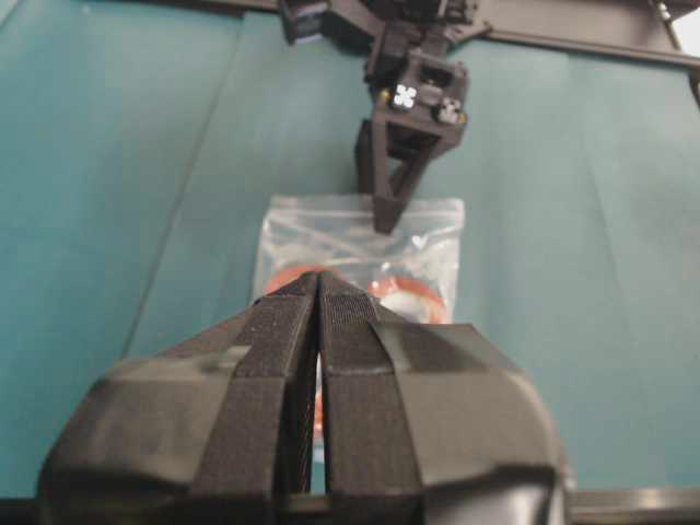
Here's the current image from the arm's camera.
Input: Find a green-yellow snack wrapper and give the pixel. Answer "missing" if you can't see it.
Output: missing
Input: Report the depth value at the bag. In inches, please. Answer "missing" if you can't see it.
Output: 20.3 inches
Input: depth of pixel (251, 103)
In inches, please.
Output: 25.0 inches
